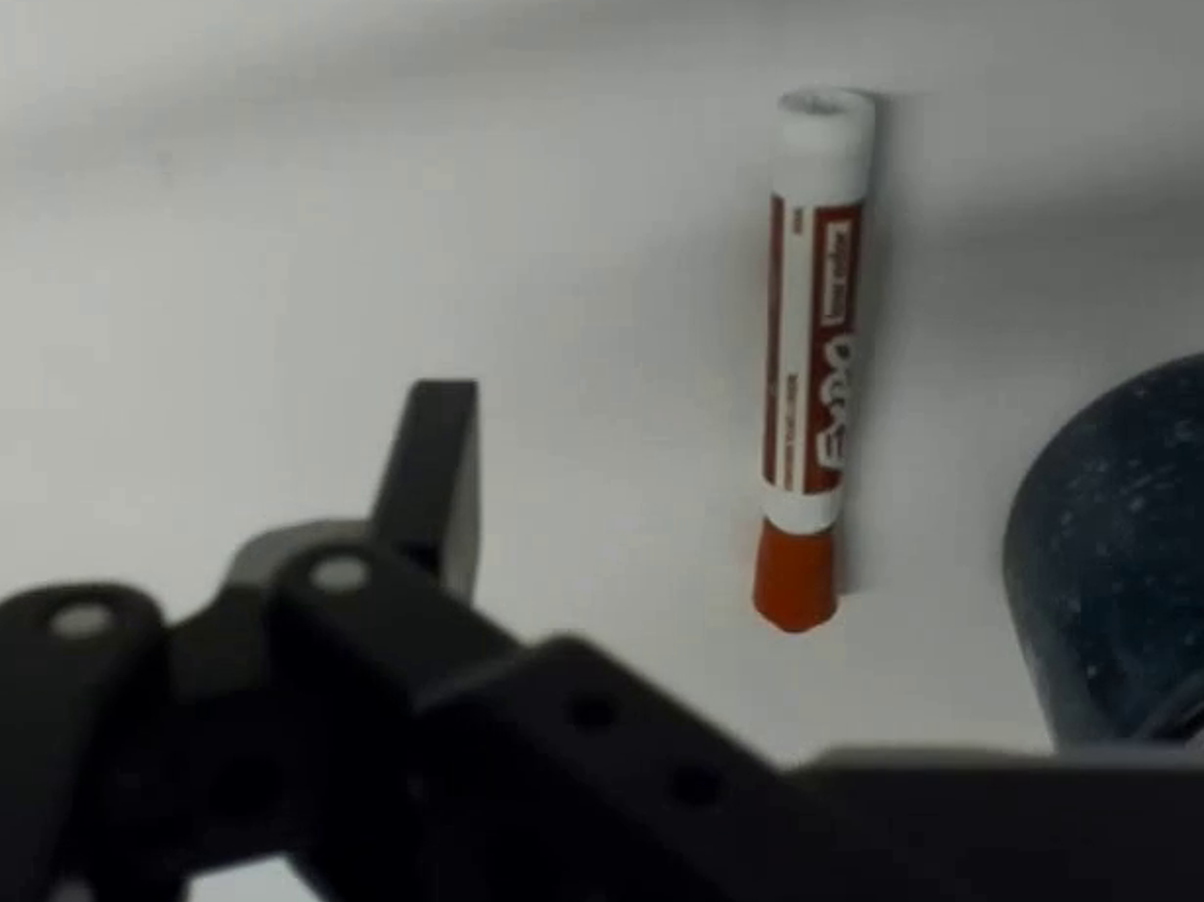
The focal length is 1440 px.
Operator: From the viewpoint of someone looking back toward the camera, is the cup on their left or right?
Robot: left
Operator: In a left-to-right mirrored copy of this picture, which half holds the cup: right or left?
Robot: left
